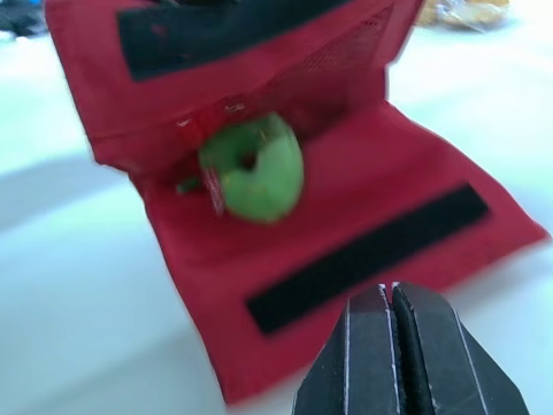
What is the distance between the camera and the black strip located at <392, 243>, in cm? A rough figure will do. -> 21 cm
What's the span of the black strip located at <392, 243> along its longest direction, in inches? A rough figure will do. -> 5 in
